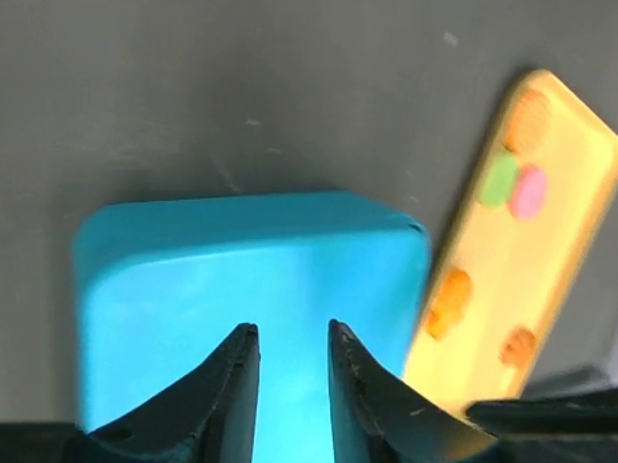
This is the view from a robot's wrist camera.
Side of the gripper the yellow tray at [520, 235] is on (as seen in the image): right
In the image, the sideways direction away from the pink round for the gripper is left.
